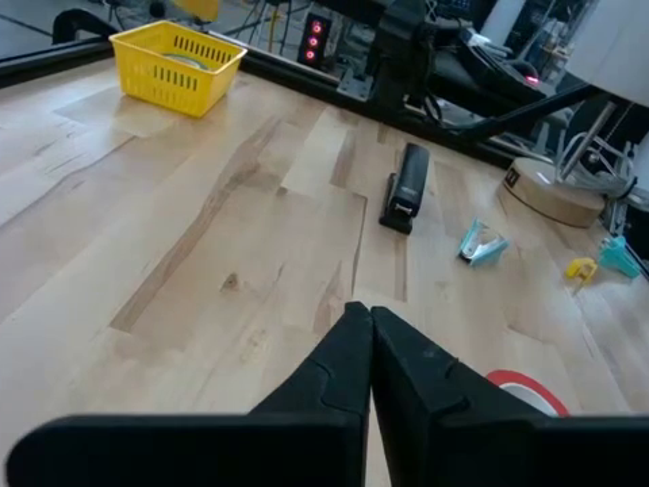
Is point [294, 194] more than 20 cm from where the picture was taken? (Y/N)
Y
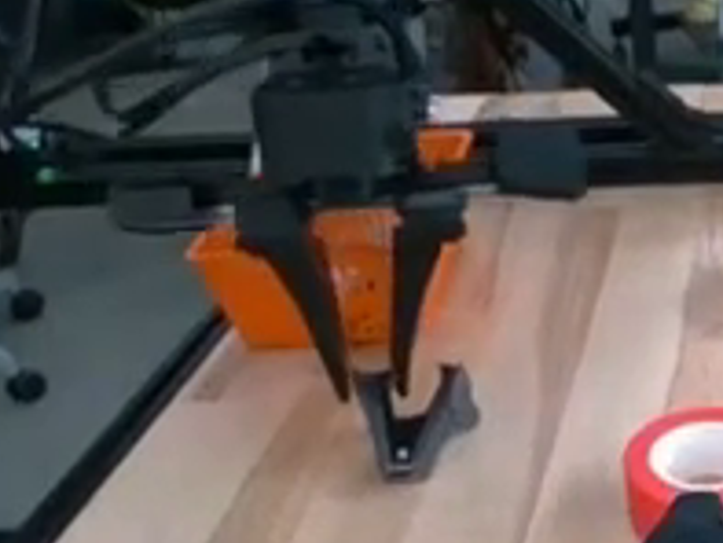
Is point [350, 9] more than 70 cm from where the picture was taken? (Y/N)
N
